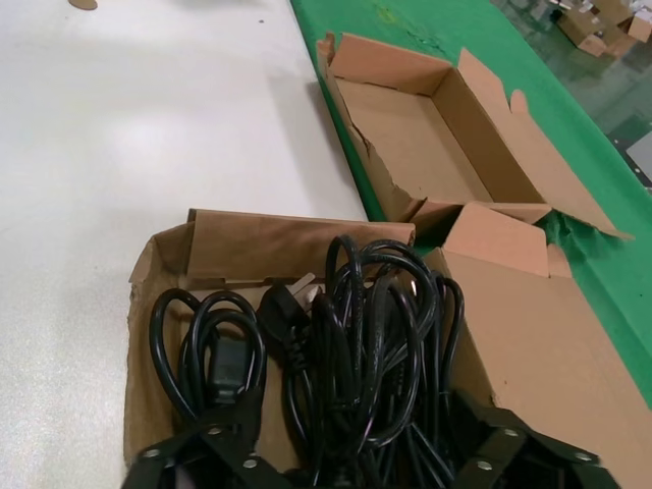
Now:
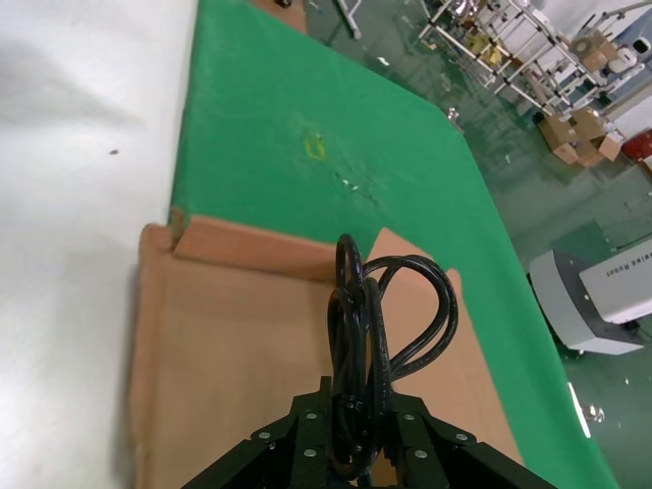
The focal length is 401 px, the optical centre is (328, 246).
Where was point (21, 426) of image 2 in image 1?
[287, 155]
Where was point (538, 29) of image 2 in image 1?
out of view
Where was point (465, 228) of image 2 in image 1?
[518, 70]
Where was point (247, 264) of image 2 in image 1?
[374, 80]
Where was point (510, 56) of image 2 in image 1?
out of view
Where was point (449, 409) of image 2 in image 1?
[541, 171]
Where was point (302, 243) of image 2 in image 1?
[412, 53]
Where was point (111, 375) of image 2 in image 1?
[320, 137]
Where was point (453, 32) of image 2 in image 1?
out of view
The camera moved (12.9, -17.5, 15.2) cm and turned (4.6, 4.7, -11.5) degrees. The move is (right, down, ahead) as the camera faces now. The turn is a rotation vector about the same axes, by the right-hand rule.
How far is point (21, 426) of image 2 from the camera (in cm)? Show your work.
Match in image 1: (287, 155)
Lens distortion: small
Without the rotation = (287, 155) rotated by (-4.6, -4.7, 11.5) degrees = (270, 178)
Shift in x = 270 - 21 = 249 px
Pixels from centre = 270 - 328 = -58 px
Depth = (focal length × move right - pixels from centre × move ahead) / shift = (401 × 12.9 - (-58) × 15.2) / 249 = (5172.9 - (-881.6)) / 249 = 6054.5 / 249 = 24.3 cm
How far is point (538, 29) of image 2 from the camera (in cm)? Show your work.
Match in image 1: out of view, so can't triangulate
Depth ≈ 375.4 cm
